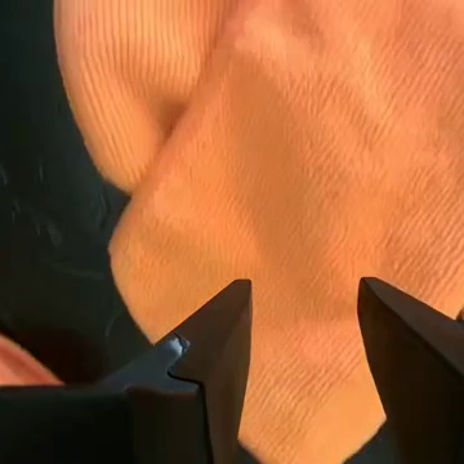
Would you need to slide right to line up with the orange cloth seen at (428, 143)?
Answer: yes
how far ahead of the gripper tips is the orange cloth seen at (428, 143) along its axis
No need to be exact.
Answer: 4 centimetres
